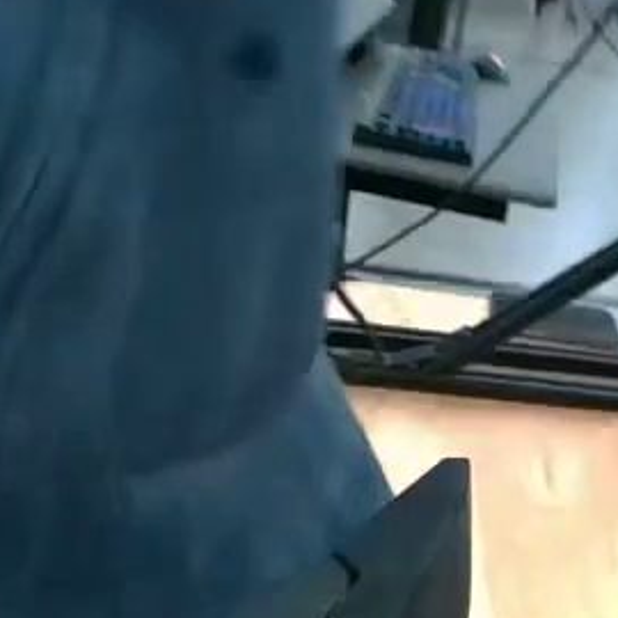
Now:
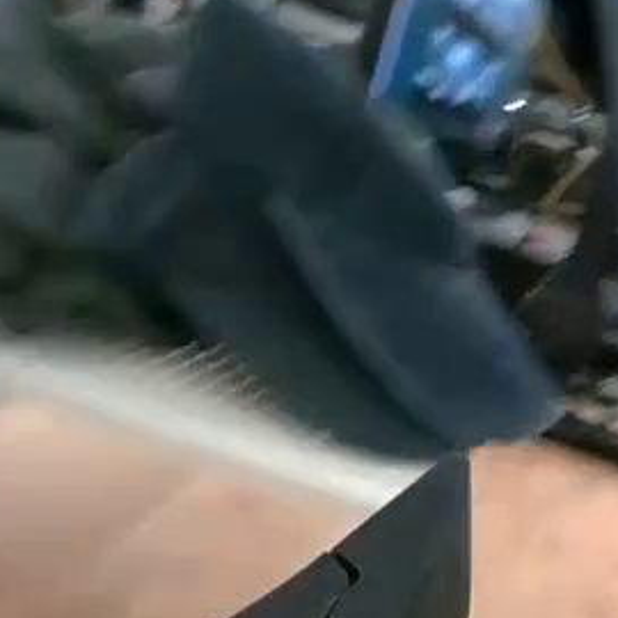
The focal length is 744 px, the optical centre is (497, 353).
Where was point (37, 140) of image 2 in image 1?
out of view
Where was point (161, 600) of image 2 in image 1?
out of view
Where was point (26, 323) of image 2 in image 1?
out of view
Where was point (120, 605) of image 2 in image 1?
out of view
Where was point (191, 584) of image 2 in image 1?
out of view
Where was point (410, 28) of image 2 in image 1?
out of view
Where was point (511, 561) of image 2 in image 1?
out of view
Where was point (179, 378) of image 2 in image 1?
out of view
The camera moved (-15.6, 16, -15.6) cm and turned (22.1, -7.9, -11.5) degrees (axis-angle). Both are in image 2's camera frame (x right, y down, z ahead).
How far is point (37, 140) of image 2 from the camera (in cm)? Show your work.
Same point in image 1: out of view, so can't triangulate
Depth ≈ 24.4 cm
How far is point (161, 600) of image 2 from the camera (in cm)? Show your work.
Same point in image 1: out of view, so can't triangulate
Depth ≈ 35.3 cm
